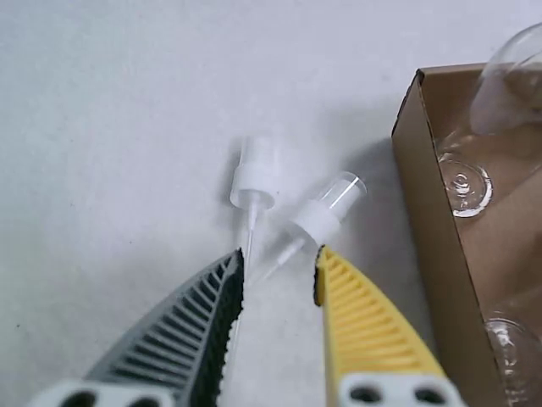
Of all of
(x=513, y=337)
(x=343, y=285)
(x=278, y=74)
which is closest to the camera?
(x=343, y=285)

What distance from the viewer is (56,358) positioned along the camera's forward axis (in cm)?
19.2

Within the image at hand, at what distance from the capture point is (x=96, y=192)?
229mm

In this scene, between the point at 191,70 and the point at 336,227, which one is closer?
the point at 336,227

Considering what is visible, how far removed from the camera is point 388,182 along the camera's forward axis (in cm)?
21.5

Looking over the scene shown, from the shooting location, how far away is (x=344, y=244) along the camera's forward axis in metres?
0.201

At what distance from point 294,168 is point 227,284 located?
11.9cm

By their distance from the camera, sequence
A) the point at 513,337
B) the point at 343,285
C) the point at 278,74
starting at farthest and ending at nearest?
the point at 278,74
the point at 513,337
the point at 343,285

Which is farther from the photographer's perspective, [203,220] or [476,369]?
[203,220]

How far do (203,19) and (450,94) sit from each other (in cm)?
19.2

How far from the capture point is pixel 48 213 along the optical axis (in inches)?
8.92

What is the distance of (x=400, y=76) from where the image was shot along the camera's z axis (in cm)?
24.9

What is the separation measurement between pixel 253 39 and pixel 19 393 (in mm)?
256

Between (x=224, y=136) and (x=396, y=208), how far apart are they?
0.362 feet

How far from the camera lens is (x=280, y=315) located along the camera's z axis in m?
0.197

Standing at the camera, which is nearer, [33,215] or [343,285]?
[343,285]

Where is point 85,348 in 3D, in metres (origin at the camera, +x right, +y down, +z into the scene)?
(-0.093, 0.071, 0.192)

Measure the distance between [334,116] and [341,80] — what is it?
32 mm

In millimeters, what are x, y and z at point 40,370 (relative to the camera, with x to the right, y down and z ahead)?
(-116, 83, 192)

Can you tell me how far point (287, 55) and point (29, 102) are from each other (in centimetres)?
18.4

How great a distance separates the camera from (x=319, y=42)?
0.269m

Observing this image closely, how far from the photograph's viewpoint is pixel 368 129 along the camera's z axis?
23.0 centimetres

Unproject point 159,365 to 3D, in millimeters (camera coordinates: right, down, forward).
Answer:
(-24, 34, 83)
